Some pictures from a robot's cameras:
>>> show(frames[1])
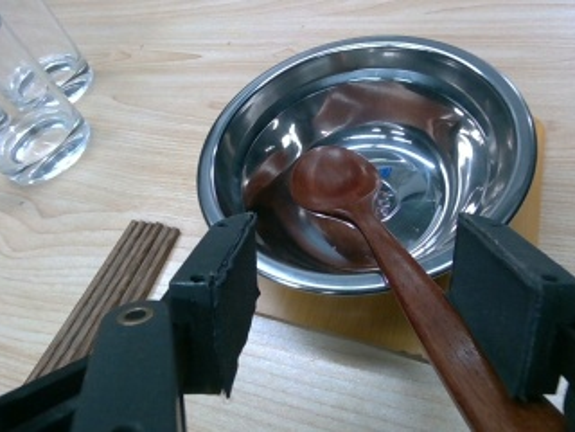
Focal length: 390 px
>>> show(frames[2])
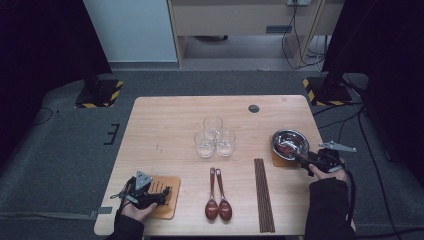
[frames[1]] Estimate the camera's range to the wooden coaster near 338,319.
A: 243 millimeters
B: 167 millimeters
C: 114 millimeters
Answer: B
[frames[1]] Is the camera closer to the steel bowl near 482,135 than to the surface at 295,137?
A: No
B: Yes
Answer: B
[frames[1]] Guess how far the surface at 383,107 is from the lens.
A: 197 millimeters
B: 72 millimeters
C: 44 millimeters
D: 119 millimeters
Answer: A
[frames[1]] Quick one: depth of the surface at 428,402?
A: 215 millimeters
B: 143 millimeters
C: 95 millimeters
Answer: B
